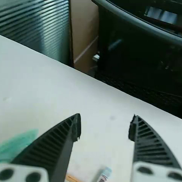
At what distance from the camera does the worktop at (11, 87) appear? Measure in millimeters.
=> 486 mm
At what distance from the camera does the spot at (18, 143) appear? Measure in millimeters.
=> 377 mm
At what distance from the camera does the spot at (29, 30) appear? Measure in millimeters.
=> 997 mm
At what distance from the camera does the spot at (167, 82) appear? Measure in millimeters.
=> 608 mm
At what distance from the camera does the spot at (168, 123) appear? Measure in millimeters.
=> 463 mm
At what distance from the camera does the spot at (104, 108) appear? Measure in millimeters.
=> 472 mm
